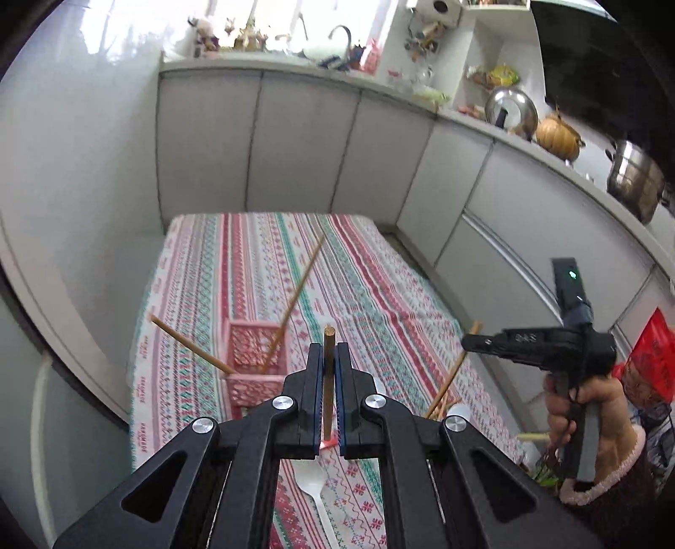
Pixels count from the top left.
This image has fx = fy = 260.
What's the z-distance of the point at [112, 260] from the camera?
20.5 in
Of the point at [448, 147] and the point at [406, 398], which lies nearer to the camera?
the point at [406, 398]
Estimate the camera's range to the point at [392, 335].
18.6 in
